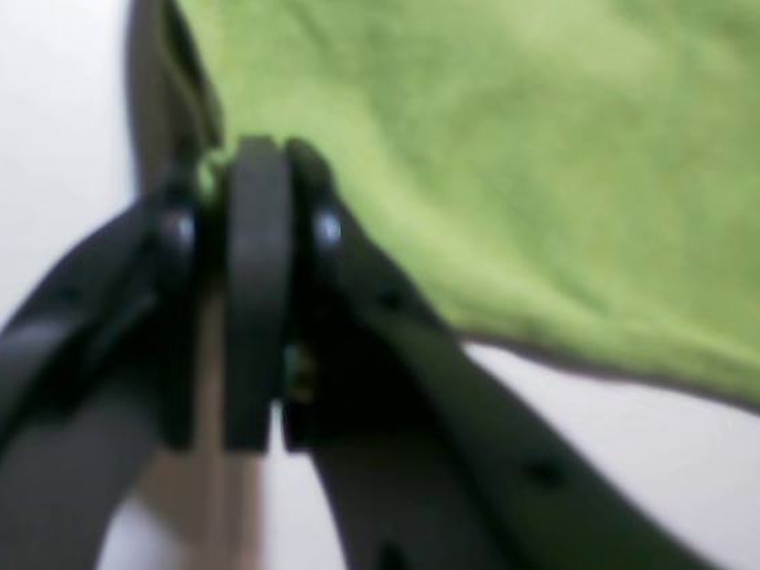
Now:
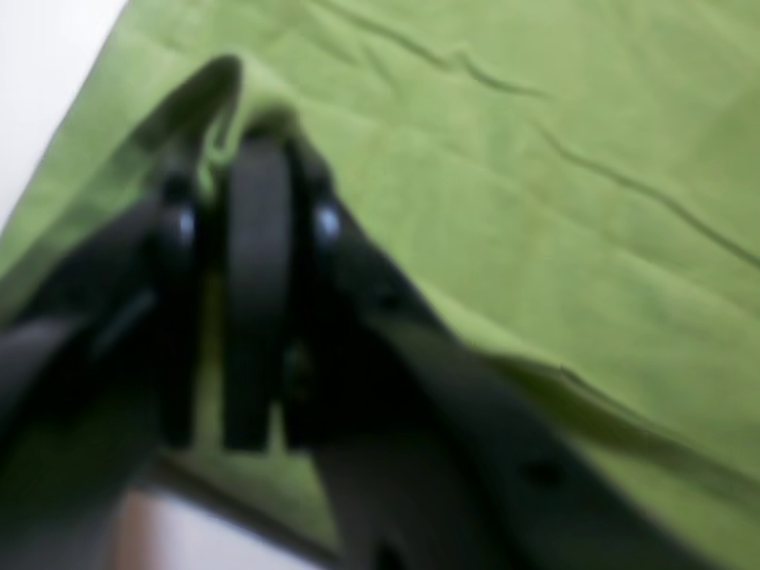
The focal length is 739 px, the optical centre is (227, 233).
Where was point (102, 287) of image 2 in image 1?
on the gripper
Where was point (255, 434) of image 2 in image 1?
on the gripper
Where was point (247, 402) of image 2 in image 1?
on the gripper
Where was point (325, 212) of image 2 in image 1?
on the gripper
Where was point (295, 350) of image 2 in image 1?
on the gripper
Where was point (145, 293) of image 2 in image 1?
on the gripper
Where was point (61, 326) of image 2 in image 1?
on the gripper
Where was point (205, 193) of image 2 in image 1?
on the gripper
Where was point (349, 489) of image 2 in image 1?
on the gripper
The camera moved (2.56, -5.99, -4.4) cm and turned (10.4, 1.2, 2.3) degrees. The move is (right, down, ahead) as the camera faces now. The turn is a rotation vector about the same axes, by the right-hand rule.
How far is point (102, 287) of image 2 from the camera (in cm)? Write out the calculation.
Same point in image 1: it moves with the camera, so can't triangulate
Depth by eye ~ 8.7 cm
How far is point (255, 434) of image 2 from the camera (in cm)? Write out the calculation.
Same point in image 1: it moves with the camera, so can't triangulate
Depth by eye ~ 10.2 cm
